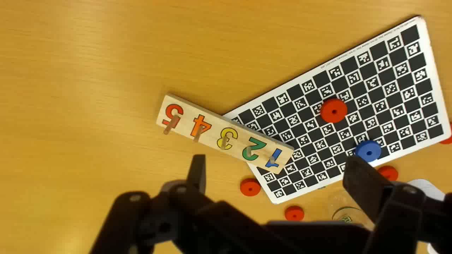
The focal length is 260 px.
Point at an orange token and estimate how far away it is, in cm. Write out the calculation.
Location: (333, 109)
Endpoints: (320, 110), (347, 110)
Apparent span = 347 − 320 = 27 px
Actual span ≈ 3.9 cm
Depth = focal length × actual span ÷ apparent span = 260 × 3.9 ÷ 27 = 37.6 cm
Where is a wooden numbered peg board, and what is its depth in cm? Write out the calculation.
Location: (242, 138)
Endpoints: (160, 108), (286, 161)
Apparent span = √((286 − 160)² + (161 − 108)²) = 137 px
Actual span ≈ 21.4 cm
Depth = focal length × actual span ÷ apparent span = 260 × 21.4 ÷ 137 = 40.6 cm
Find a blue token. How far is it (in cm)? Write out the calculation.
Location: (368, 148)
Endpoints: (359, 143), (378, 157)
Apparent span = √((378 − 359)² + (157 − 143)²) = 24 px
Actual span ≈ 3.9 cm
Depth = focal length × actual span ÷ apparent span = 260 × 3.9 ÷ 24 = 42.2 cm
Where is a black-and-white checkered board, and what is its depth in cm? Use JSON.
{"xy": [380, 77], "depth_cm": 36.2}
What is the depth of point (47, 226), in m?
0.55
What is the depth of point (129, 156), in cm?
44.9
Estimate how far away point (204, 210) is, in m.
0.09
